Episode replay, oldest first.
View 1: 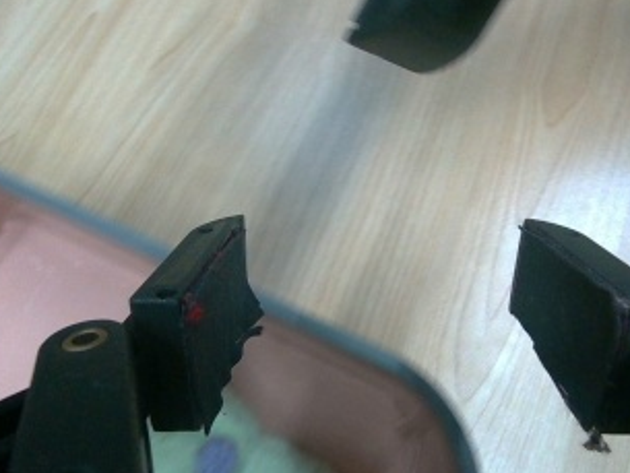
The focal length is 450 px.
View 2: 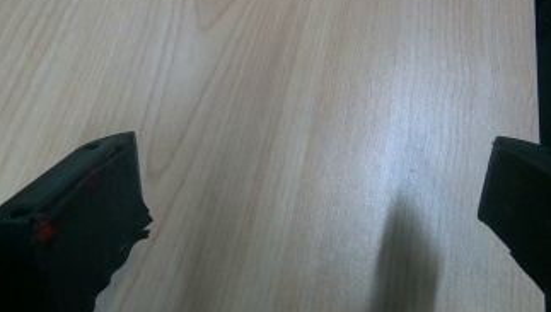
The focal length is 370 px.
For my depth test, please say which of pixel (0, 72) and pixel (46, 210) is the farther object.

Pixel (0, 72)

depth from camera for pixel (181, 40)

Approx. 136 millimeters

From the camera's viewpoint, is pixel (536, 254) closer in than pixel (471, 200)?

Yes

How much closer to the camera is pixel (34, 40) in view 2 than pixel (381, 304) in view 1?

75 millimeters

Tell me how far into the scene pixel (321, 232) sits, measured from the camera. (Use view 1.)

Approx. 224 millimeters

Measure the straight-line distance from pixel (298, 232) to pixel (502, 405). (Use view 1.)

Approx. 123 millimeters

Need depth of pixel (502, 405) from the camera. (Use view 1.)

Approx. 190 millimeters

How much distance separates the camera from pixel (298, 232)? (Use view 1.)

Approx. 225 millimeters

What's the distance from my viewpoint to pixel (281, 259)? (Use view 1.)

Approx. 222 millimeters

